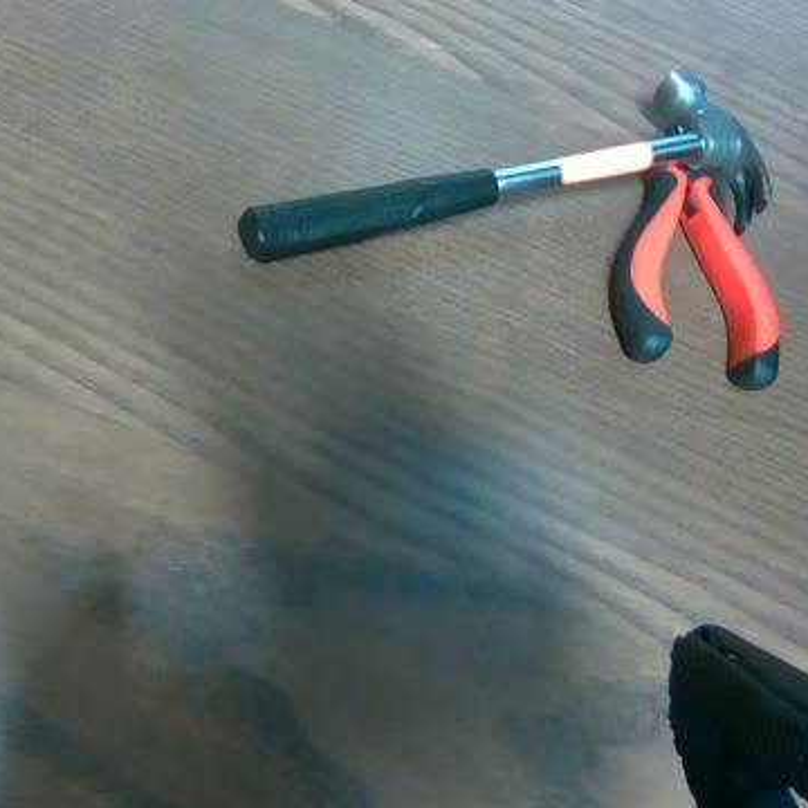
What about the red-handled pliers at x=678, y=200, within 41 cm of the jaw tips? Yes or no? Yes.
